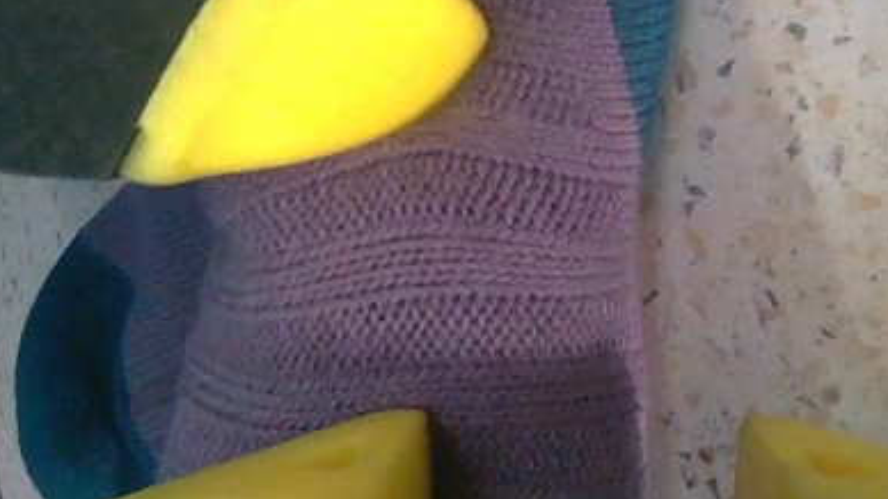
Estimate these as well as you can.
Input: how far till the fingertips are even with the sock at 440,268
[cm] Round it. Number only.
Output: 1
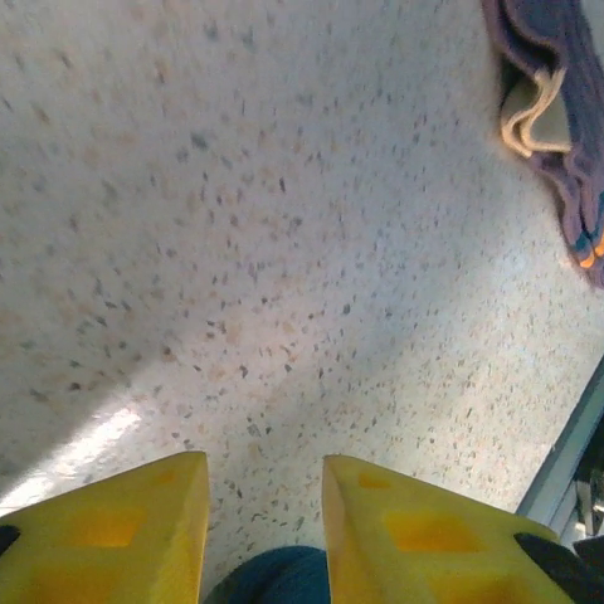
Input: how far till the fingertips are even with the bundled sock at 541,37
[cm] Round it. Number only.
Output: 17
